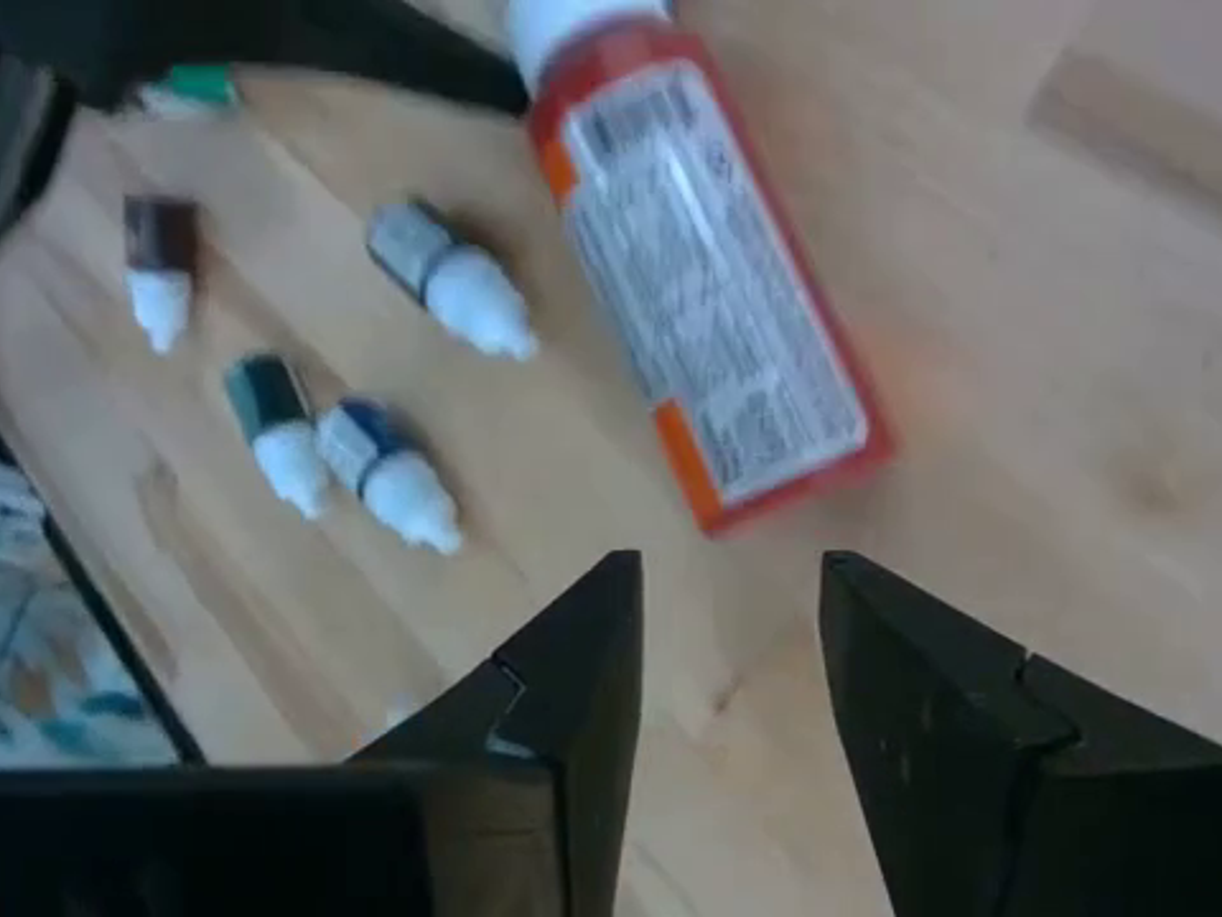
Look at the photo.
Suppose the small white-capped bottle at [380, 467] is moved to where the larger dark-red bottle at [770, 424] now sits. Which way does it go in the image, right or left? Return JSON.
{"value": "right"}
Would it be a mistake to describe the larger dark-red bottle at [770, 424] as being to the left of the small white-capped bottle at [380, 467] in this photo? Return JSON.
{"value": "yes"}
